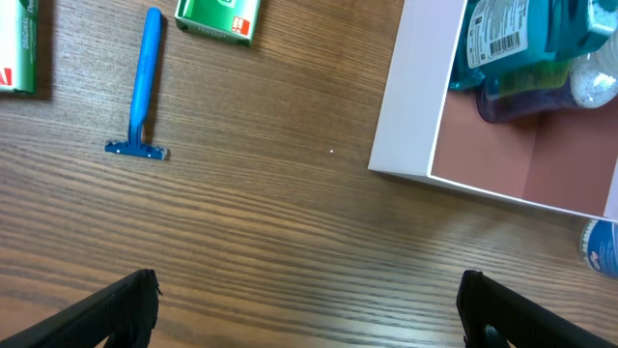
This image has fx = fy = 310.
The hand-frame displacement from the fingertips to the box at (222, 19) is 6.4 cm to the left, 7.3 cm up and 18.8 cm forward.
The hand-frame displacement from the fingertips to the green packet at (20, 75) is 19.3 cm to the left, 4.0 cm up and 14.5 cm forward.
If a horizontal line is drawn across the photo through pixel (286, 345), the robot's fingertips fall above it.
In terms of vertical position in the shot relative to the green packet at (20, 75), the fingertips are further down.
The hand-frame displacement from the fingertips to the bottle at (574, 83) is 19.4 cm to the right, 3.2 cm up and 16.3 cm forward.
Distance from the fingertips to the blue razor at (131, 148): 20.4 cm.
